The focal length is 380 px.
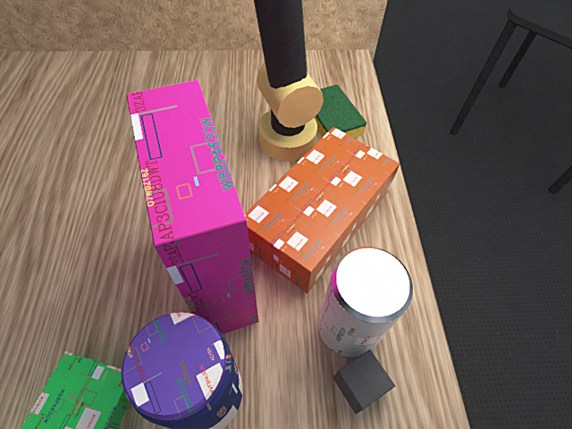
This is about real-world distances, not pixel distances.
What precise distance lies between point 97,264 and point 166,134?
242mm

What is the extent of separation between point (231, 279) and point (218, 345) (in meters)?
0.054

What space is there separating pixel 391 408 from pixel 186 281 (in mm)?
238

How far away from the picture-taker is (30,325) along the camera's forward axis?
1.314 feet

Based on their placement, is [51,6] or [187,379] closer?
[187,379]

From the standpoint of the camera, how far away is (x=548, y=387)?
3.107 ft

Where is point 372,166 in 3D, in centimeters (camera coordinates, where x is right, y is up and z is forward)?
(10.2, 5.7, 45.3)

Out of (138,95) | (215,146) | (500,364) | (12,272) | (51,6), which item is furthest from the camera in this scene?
(500,364)

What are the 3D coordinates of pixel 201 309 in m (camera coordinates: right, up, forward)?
(-0.072, -0.081, 0.327)

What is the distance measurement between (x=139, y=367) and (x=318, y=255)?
197mm

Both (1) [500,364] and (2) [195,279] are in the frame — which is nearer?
(2) [195,279]

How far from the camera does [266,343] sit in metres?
0.396

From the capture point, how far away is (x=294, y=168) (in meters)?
0.449

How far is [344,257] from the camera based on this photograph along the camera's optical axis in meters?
0.316

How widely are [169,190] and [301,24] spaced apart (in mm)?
245

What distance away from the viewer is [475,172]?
1321mm

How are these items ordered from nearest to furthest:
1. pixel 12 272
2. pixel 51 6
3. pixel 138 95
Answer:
pixel 138 95 → pixel 12 272 → pixel 51 6

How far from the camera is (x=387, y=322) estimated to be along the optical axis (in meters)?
0.292

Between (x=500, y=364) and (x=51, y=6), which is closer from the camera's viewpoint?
(x=51, y=6)

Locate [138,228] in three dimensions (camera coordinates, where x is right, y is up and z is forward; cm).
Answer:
(-18.0, -1.7, 46.8)

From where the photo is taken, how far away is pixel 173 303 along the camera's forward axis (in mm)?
417

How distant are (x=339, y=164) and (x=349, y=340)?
0.675 ft

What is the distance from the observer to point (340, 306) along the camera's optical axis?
299 millimetres
